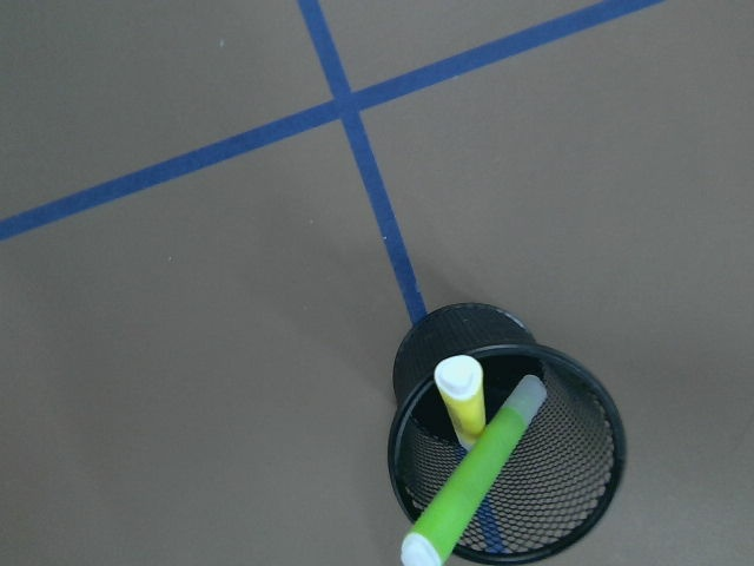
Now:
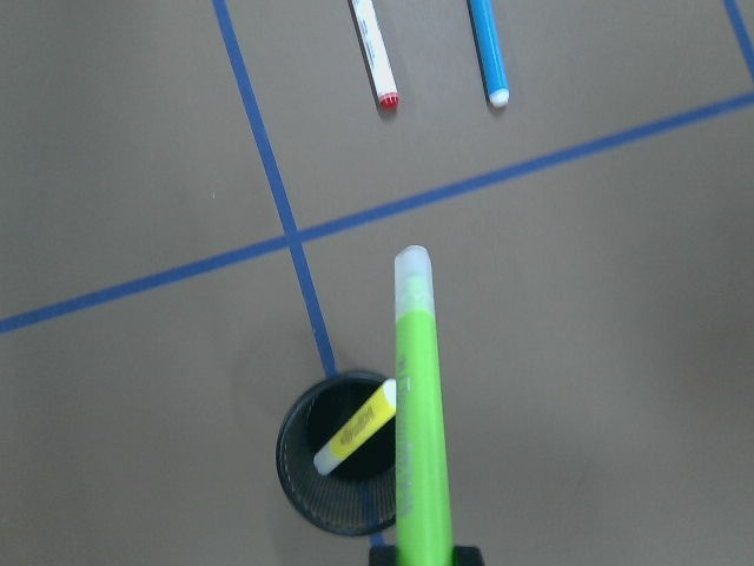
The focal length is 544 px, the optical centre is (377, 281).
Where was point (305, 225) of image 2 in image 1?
[362, 84]
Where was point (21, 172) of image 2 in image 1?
out of view
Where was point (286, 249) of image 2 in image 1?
[338, 121]
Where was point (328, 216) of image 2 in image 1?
[395, 68]
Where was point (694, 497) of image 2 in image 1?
out of view
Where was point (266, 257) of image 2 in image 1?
[309, 136]
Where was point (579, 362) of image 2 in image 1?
out of view
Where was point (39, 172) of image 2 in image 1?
out of view
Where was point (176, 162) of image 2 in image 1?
out of view
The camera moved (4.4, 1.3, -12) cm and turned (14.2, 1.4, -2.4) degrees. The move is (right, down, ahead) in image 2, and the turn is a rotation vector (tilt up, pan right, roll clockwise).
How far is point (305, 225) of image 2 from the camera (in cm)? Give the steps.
Match in image 1: (362, 84)
Lens distortion: small
Without the rotation = (362, 84) rotated by (-14.2, -1.4, 2.4) degrees = (355, 226)
Shift in x = 355 - 305 = 50 px
Pixels from centre = 355 - 377 = -22 px
Depth = (focal length · move right - pixels from centre · move ahead) / shift = (544 · 4.4 - (-22) · (-12)) / 50 = (2393.6 - 264) / 50 = 2129.6 / 50 = 42.6 cm
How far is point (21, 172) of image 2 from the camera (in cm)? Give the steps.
Match in image 1: out of view, so can't triangulate
Estimated depth ≈ 42.6 cm
